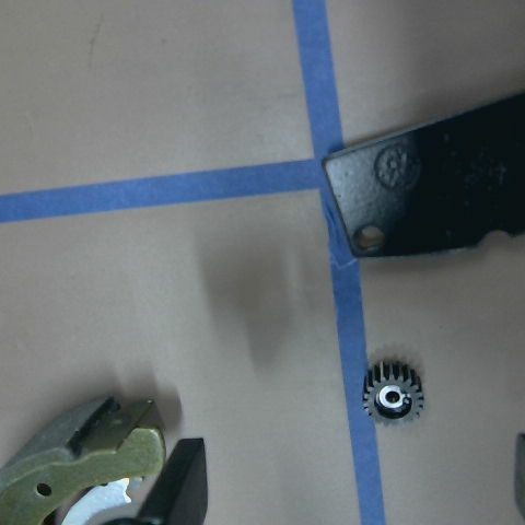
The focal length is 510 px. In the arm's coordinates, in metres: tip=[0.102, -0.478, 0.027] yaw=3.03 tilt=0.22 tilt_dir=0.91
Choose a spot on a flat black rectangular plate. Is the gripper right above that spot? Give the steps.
Flat black rectangular plate: at (489, 164)
Going straight down, the gripper lands at: (359, 401)
Error right in the image ~ 0.037 m
Error up in the image ~ 0.087 m
Image right, in the arm's axes = (cos(yaw), sin(yaw)) = (cos(3.03), sin(3.03)) = (-0.994, 0.111)
Image up, in the arm's axes = (-sin(yaw), cos(yaw)) = (-0.111, -0.994)
Move = error right * image right + error up * image up = 0.037 * (-0.994, 0.111) + 0.087 * (-0.111, -0.994) = (-0.046, -0.082) m
Target = tip + move = (0.102, -0.478) + (-0.046, -0.082) = (0.056, -0.560) m
Length of the move = sqrt((-0.046)**2 + (-0.082)**2) = 0.094 m
Lined up (within 0.02 m)? 0.094 >= 0.02, so no
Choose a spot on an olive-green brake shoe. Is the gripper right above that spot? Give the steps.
Olive-green brake shoe: at (62, 481)
Going straight down, the gripper lands at: (359, 401)
Error right in the image ~ -0.104 m
Error up in the image ~ -0.023 m
Image right, in the arm's axes = (cos(yaw), sin(yaw)) = (cos(3.03), sin(3.03)) = (-0.994, 0.111)
Image up, in the arm's axes = (-sin(yaw), cos(yaw)) = (-0.111, -0.994)
Move = error right * image right + error up * image up = -0.104 * (-0.994, 0.111) + (-0.023) * (-0.111, -0.994) = (0.106, 0.011) m
Target = tip + move = (0.102, -0.478) + (0.106, 0.011) = (0.208, -0.467) m
Length of the move = sqrt(0.106**2 + 0.011**2) = 0.107 m
Lined up (within 0.02 m)? 0.107 >= 0.02, so no
